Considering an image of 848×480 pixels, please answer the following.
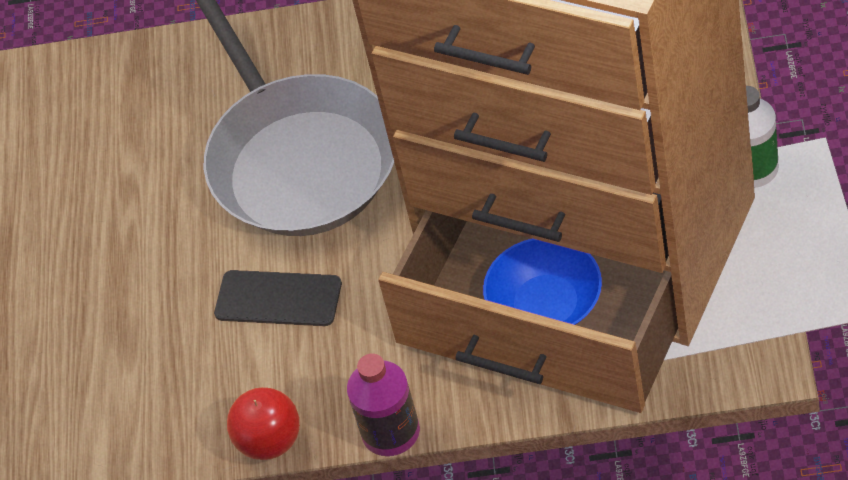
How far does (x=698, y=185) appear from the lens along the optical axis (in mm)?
2872

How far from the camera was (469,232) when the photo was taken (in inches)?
123.32

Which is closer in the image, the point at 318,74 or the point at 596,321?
the point at 596,321

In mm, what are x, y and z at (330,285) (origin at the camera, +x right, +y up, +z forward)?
(-111, -54, 3125)

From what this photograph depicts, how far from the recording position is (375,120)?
10.648 feet

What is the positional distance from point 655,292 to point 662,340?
0.10 meters

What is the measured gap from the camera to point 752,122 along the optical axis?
9.986ft

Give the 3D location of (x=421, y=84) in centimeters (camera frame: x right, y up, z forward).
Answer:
(-0.3, 16.4, 278.4)

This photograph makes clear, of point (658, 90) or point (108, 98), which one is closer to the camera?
point (658, 90)

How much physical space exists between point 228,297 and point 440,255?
0.856 ft

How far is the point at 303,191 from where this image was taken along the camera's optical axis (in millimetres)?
3221

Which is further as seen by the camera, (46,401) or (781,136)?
(781,136)

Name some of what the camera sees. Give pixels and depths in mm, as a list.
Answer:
- bottle (383, 406): 2905 mm
- bowl (544, 280): 3070 mm

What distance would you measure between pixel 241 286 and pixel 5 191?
36.0cm

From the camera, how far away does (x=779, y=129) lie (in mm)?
4114

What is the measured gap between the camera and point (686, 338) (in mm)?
2994

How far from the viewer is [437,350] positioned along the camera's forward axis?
3029 mm

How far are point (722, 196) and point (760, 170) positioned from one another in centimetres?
13.9
